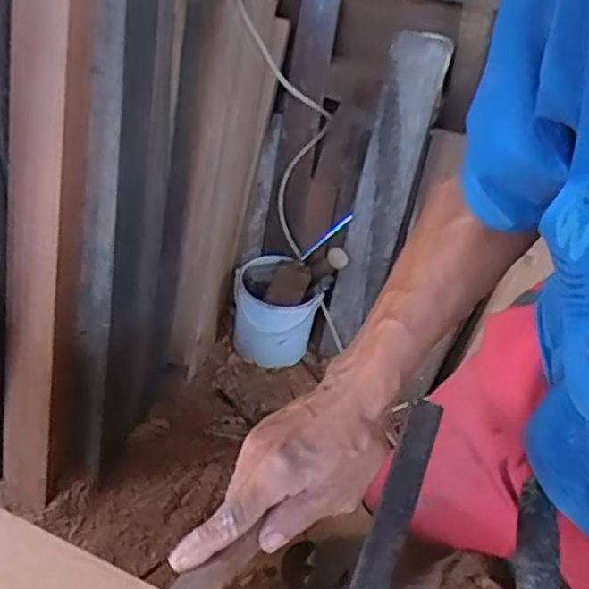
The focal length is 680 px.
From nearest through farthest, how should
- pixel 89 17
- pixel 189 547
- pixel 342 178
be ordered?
pixel 189 547 < pixel 89 17 < pixel 342 178

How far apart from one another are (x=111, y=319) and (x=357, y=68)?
2.562 feet

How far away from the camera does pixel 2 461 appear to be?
4.188 feet

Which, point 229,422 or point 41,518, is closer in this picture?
point 41,518

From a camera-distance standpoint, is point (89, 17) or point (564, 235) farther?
point (89, 17)

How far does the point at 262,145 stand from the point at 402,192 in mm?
362

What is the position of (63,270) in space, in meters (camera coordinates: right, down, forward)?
(-0.386, -0.040, 1.124)

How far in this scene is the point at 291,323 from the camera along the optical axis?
144.2cm

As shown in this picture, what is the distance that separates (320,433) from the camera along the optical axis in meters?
0.454

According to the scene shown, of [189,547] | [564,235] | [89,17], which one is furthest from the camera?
[89,17]

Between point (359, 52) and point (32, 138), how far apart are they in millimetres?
717

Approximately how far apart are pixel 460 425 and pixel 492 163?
14.24 inches

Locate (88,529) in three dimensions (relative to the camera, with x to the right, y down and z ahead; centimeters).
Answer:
(-38.0, 43.3, 122.8)

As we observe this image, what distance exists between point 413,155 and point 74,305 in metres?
0.721

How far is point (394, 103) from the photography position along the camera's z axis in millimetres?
1330

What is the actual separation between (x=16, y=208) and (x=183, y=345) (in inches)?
16.97

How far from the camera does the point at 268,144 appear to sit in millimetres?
1578

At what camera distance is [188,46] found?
1.257 meters

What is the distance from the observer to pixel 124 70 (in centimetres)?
107.3

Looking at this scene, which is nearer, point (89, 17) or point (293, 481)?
point (293, 481)

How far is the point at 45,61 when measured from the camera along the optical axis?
3.738ft

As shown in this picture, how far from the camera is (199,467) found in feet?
4.192

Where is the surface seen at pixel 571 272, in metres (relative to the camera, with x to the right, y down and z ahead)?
(0.144, -0.011, 0.357)
